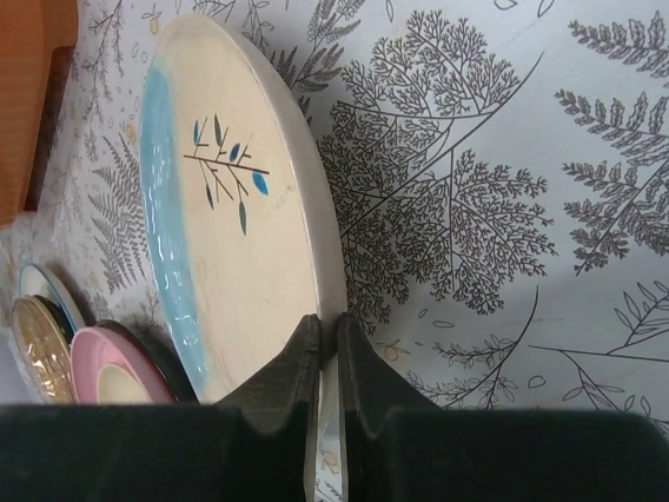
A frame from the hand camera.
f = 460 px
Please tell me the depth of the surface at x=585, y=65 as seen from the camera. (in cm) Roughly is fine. Around 13 cm.
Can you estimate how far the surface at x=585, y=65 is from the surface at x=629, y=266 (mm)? The distance is about 58 mm.
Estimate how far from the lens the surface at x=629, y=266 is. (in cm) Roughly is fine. I'd estimate 13 cm.
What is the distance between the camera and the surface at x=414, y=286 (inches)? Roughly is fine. Close to 7 in.
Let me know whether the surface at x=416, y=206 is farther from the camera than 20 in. No.
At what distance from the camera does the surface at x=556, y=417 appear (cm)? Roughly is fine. Close to 3 cm.
